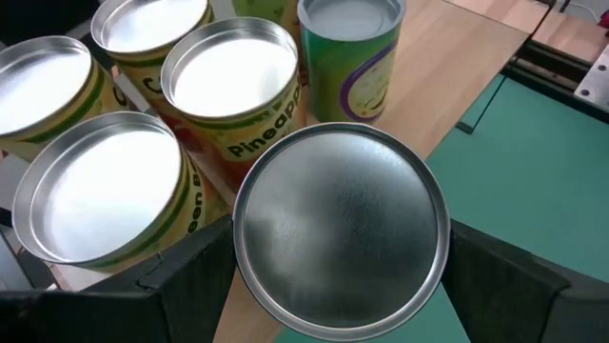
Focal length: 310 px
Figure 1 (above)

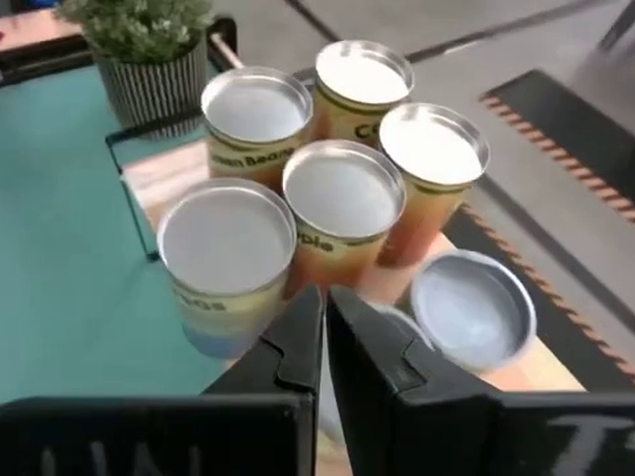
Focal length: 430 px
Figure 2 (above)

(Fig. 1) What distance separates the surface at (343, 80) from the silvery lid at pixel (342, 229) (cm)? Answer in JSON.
{"value_cm": 12.0}
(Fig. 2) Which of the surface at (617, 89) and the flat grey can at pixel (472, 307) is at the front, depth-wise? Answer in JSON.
{"value": "flat grey can at pixel (472, 307)"}
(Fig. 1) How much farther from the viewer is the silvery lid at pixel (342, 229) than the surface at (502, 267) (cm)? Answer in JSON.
{"value_cm": 2.6}
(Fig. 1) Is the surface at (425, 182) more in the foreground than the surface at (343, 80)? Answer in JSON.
{"value": true}
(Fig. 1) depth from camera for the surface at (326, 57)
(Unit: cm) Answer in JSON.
{"value_cm": 17.8}
